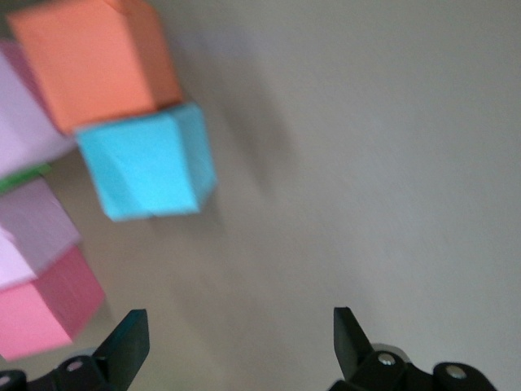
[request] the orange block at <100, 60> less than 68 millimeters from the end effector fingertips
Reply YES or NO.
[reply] NO
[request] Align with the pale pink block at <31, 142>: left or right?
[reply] Left
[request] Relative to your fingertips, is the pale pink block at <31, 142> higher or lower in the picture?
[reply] Higher
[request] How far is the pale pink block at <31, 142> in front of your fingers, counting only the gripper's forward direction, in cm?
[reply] 3.3 centimeters
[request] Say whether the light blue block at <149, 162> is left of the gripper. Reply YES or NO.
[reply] YES
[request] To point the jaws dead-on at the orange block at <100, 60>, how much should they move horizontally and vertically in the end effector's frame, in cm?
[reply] 7.5 centimeters left and 13.1 centimeters up
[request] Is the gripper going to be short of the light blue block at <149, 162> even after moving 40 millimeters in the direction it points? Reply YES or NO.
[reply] NO
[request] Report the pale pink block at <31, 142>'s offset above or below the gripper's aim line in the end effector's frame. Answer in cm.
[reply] 8.9 centimeters up
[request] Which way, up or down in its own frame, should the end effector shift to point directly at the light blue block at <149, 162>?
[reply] Up
